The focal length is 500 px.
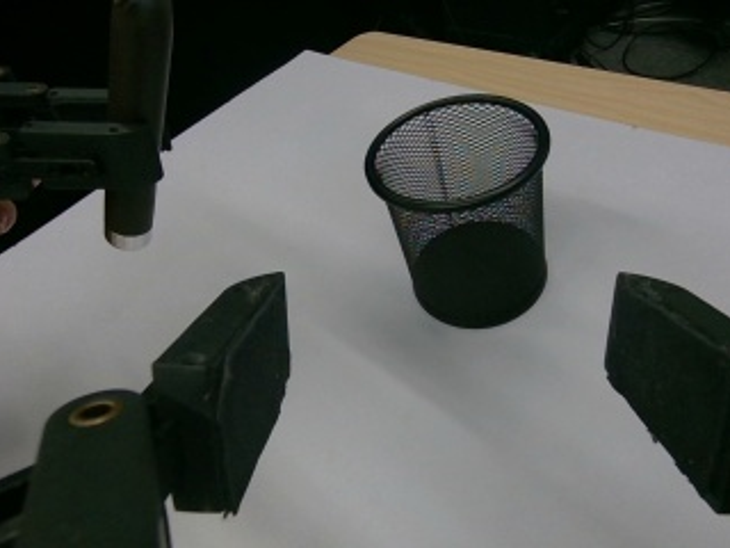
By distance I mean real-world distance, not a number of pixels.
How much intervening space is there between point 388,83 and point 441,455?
0.38 m

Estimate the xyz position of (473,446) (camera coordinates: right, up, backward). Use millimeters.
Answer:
(53, -84, -238)

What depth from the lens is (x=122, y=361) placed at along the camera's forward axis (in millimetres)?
345

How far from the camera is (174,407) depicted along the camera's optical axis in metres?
0.07

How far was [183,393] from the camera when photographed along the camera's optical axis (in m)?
0.07

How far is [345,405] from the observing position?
0.900 feet

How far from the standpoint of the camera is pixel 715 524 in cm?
18.8

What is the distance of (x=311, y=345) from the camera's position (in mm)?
308

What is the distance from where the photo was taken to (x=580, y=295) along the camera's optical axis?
274 millimetres

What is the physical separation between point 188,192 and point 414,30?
125.7 centimetres

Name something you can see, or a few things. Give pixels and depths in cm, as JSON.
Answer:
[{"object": "comb handle", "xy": [138, 115], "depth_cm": 17.9}]

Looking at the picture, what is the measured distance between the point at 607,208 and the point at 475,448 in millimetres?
179

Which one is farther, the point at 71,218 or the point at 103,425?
the point at 71,218

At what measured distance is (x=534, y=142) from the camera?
0.778 ft

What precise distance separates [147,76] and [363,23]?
1.63 meters

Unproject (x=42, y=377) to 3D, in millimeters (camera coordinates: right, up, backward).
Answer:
(-219, -71, -356)

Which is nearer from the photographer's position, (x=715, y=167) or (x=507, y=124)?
(x=507, y=124)
